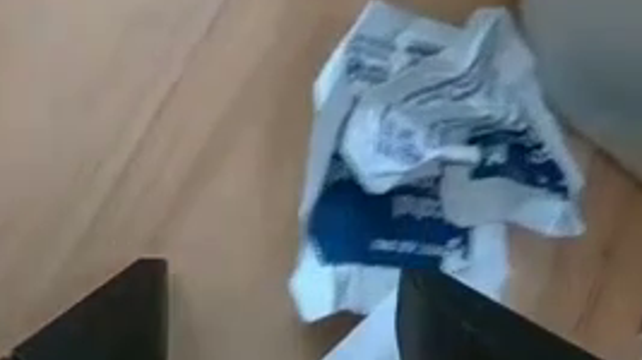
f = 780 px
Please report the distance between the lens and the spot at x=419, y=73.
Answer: Depth: 12.6 cm.
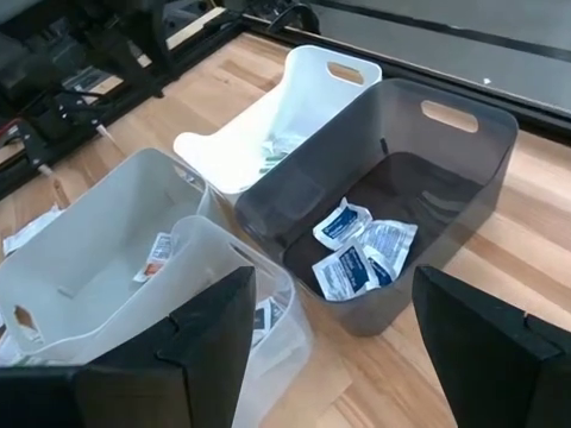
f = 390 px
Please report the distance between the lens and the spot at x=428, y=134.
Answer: Depth: 35.4 cm.
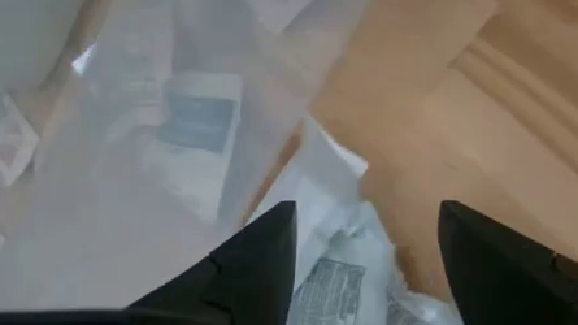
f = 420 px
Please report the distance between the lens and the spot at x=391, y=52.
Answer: Depth: 13.0 cm.
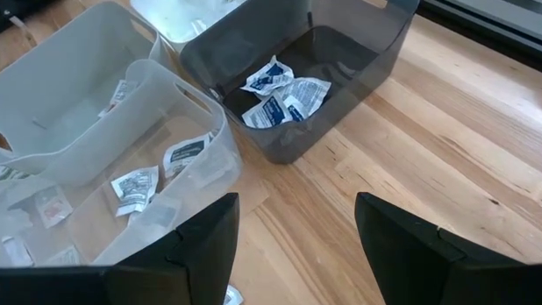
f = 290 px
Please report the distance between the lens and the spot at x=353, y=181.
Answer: Depth: 26.4 cm.
